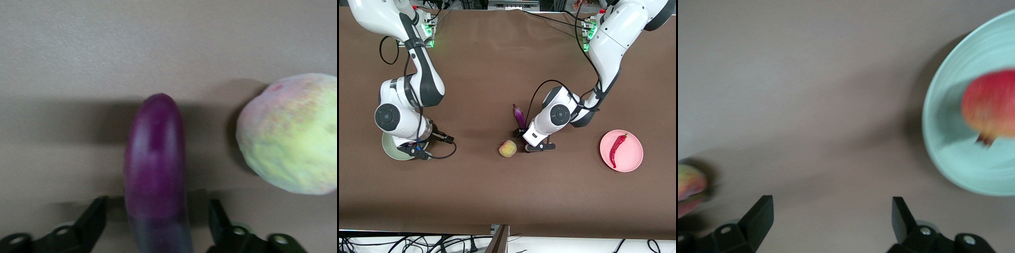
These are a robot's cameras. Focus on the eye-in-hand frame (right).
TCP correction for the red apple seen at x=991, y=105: Right: 14.4 cm, up: 7.7 cm
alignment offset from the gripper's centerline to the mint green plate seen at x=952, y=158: Right: 15.2 cm, up: 0.5 cm
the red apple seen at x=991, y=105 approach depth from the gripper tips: 3.0 cm
